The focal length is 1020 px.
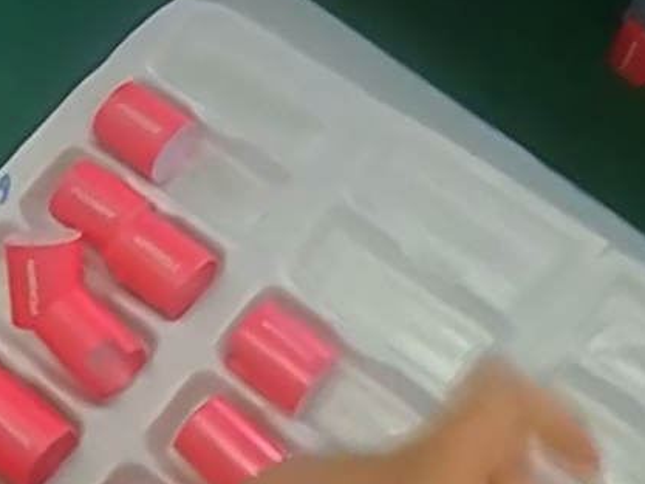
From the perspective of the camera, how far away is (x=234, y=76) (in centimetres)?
46.0

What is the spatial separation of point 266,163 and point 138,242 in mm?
73

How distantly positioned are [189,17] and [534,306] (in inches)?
7.96

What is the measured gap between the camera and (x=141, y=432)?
394 mm

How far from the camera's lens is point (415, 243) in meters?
0.429

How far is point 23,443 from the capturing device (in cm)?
37.8

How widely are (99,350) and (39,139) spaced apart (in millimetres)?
106

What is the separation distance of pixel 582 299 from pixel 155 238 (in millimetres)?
176

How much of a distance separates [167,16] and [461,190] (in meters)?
0.159

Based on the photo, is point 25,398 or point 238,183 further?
point 238,183

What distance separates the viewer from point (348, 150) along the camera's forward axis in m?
0.437

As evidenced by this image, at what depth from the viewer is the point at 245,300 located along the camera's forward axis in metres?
0.412

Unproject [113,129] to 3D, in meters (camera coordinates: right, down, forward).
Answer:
(-0.090, -0.049, 0.431)

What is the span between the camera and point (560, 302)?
16.62 inches

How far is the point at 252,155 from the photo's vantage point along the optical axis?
44.9 cm

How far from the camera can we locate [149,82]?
44.4 cm

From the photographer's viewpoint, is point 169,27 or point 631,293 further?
point 169,27

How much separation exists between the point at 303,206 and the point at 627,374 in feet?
0.484

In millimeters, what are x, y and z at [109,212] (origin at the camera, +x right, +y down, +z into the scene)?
(-88, -12, 413)

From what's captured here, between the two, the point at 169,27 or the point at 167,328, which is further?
the point at 169,27

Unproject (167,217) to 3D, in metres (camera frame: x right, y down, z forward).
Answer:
(-0.065, -0.010, 0.423)
